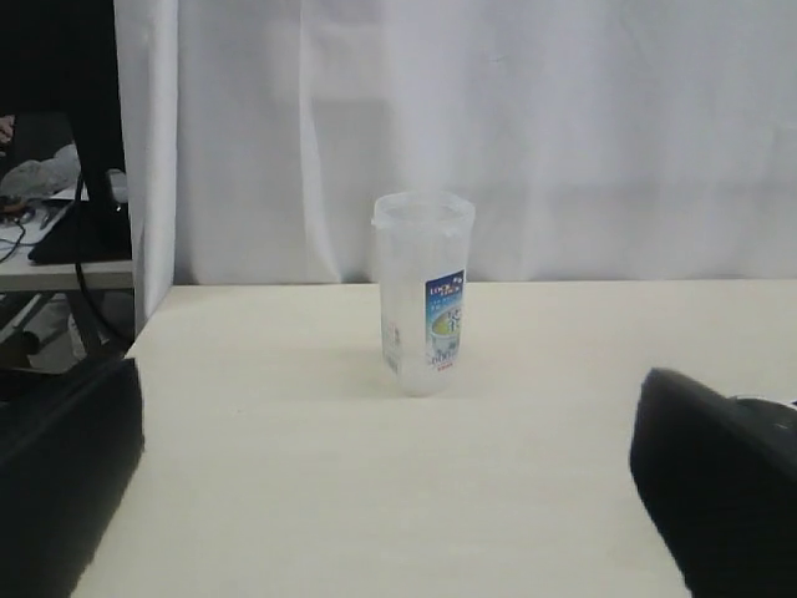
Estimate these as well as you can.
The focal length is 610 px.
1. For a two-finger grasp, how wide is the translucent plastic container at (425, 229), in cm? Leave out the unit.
6.9
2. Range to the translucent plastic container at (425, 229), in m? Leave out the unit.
0.467
